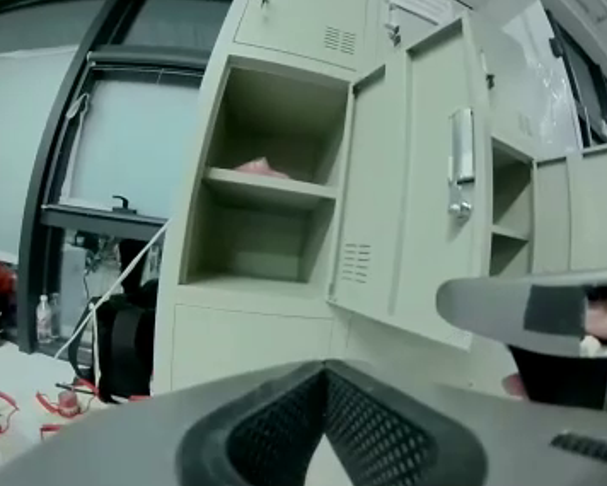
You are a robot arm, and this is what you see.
The spot at pixel (321, 69) appears at a camera distance of 433 millimetres.
Depth comparison of the spot at pixel (348, 65) and the spot at pixel (471, 72): the farther is the spot at pixel (348, 65).
Of the spot at pixel (340, 353) and the spot at pixel (236, 251), the camera is farther from the spot at pixel (236, 251).
